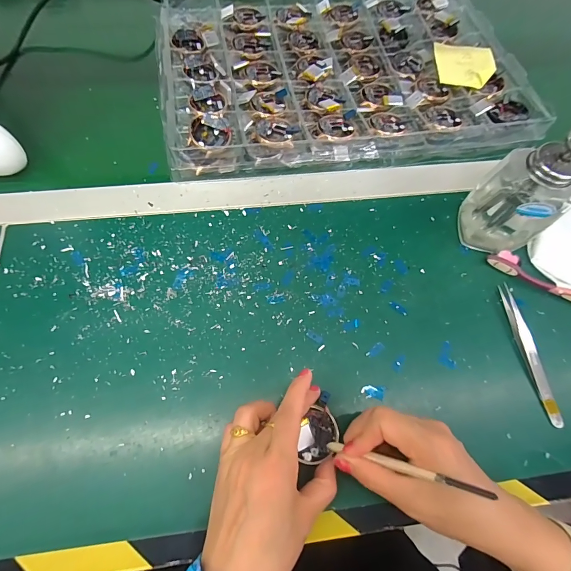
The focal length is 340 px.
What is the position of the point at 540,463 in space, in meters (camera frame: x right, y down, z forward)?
(0.207, 0.145, 0.282)

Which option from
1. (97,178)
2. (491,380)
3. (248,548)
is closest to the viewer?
(248,548)

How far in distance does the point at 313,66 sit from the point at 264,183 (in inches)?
7.20

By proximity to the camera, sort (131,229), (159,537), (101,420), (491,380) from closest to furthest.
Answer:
(159,537)
(101,420)
(491,380)
(131,229)

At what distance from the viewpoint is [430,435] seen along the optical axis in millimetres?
224

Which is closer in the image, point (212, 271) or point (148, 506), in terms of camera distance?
point (148, 506)

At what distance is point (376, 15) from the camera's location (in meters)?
0.501

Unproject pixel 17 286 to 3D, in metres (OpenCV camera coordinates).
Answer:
(-0.248, 0.001, 0.299)

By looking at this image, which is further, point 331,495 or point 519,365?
point 519,365

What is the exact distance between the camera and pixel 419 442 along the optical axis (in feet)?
0.720

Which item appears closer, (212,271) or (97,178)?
(212,271)

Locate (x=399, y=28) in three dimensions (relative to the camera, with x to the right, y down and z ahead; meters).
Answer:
(0.154, -0.352, 0.483)

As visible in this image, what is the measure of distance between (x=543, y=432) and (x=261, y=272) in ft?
0.918

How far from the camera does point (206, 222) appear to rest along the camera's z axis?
0.348m

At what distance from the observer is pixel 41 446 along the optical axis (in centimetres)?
24.8

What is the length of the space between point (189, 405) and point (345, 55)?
1.562 feet

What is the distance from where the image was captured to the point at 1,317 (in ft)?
0.935

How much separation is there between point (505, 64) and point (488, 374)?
0.396 m

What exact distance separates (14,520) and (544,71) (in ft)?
3.591

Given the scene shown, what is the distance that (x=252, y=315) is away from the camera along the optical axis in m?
0.311

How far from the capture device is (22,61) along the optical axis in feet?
1.474

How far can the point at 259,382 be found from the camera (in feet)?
0.941

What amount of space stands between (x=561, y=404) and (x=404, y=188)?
0.254 meters
